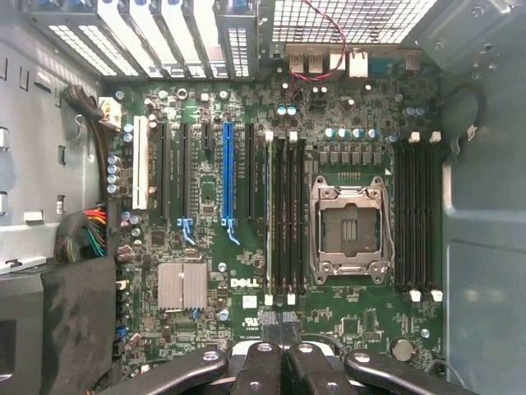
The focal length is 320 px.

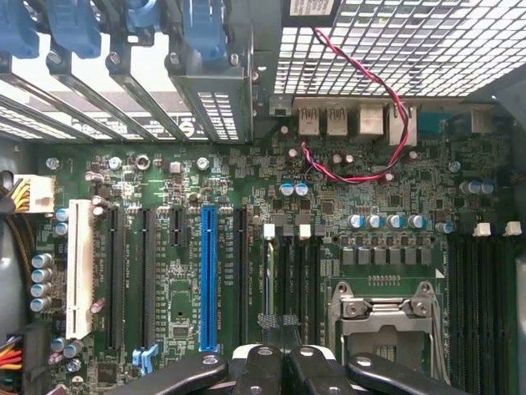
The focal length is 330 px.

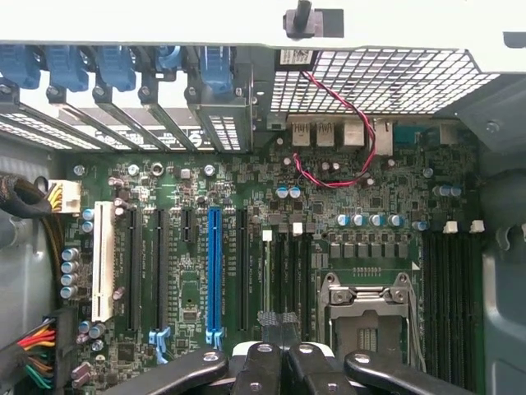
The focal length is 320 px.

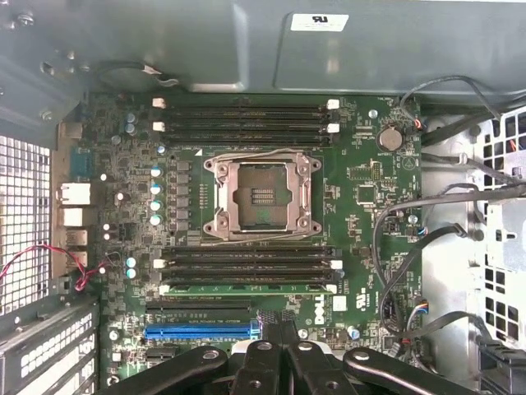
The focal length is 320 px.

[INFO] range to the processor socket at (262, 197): 284 millimeters
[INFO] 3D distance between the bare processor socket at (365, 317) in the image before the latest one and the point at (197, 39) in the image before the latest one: 222 millimeters
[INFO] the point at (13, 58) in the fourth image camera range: 171 millimeters
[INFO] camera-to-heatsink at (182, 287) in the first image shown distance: 299 millimeters
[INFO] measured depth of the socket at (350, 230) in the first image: 309 millimeters
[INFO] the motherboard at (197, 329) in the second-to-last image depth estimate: 244 millimeters
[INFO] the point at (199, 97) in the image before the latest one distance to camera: 142 millimeters
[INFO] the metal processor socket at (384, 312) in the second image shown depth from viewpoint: 211 millimeters
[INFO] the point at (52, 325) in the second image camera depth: 208 millimeters
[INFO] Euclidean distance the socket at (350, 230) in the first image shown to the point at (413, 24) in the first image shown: 180 millimeters
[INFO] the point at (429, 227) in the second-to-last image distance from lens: 247 millimeters
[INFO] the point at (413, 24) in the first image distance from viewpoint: 251 millimeters
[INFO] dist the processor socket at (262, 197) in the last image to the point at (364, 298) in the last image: 128 millimeters
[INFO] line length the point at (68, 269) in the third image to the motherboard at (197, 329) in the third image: 104 millimeters
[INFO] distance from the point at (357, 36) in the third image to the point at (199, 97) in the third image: 71 millimeters
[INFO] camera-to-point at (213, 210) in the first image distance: 309 millimeters
